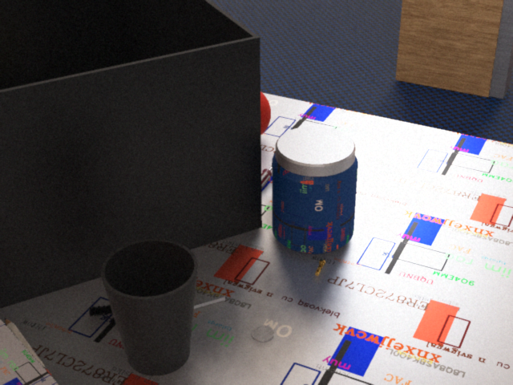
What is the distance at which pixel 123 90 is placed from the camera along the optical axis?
74.0 centimetres

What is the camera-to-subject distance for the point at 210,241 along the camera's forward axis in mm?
876

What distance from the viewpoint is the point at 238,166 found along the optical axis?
844mm

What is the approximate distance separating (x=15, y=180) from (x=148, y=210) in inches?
5.48

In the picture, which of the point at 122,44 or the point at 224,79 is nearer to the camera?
the point at 224,79

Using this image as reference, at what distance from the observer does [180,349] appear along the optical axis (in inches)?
27.92

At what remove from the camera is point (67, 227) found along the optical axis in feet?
2.572

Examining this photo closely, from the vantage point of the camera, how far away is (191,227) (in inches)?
33.62

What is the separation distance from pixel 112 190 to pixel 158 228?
7.2 cm

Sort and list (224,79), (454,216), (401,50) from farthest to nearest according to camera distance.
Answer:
(401,50)
(454,216)
(224,79)

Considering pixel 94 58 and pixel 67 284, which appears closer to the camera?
pixel 67 284

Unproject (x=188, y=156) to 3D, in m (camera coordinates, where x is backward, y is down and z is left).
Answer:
(-0.809, -0.035, 0.066)

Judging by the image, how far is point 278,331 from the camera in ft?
2.498

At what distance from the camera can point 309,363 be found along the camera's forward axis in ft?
2.384

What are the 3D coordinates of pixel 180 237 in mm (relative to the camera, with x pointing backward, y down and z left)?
(-854, 47, 78)

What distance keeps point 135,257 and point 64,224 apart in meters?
0.101

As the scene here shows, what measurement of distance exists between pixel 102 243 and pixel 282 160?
0.195 metres
